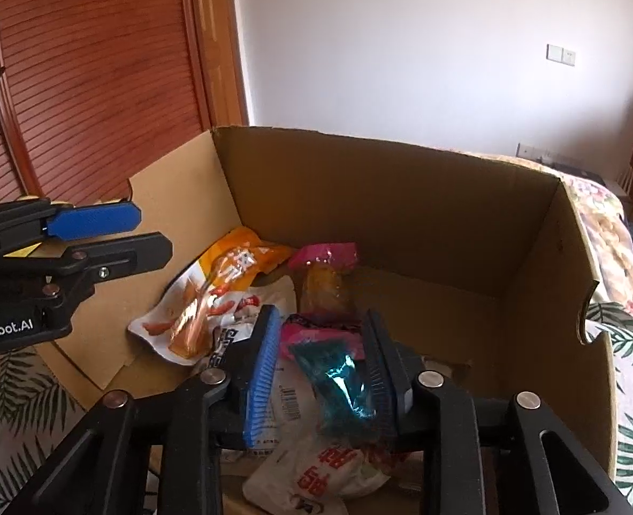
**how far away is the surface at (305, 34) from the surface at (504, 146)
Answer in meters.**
About 1.36 metres

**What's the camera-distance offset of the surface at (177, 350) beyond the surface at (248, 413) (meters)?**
About 0.15 metres

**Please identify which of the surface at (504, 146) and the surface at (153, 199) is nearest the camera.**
The surface at (153, 199)

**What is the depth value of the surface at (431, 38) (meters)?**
About 1.39 metres

